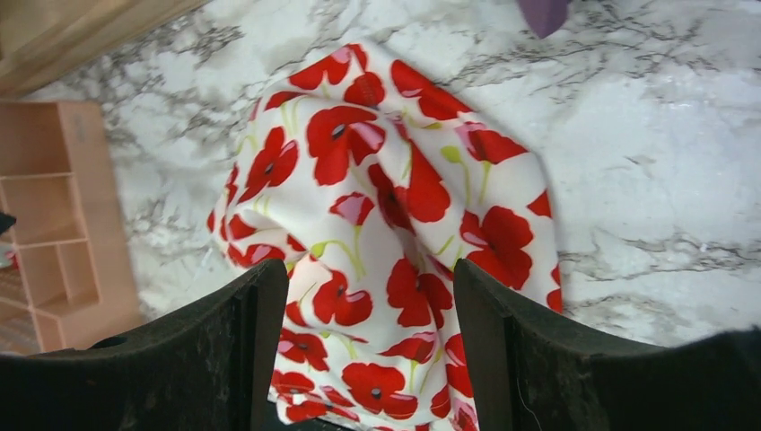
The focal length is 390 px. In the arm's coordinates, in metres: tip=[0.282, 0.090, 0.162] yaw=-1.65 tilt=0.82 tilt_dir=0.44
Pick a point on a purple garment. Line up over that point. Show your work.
Purple garment: pixel (546, 22)
Where the gripper would land: (455, 221)
Offset right in the image ≈ 0.046 m
Offset up in the image ≈ 0.106 m
Image right, in the arm's axes = (cos(yaw), sin(yaw)) = (cos(-1.65), sin(-1.65)) = (-0.079, -0.997)
Image up, in the arm's axes = (-sin(yaw), cos(yaw)) = (0.997, -0.079)
Move = offset right · image right + offset up · image up = 0.046 · (-0.079, -0.997) + 0.106 · (0.997, -0.079) = (0.102, -0.054) m
Goal = tip + move = (0.282, 0.090) + (0.102, -0.054) = (0.384, 0.036) m
Distance to move = √(0.102² + (-0.054)²) = 0.115 m
Lined up before the move (within 0.02 m)? 0.115 ≥ 0.02, so no
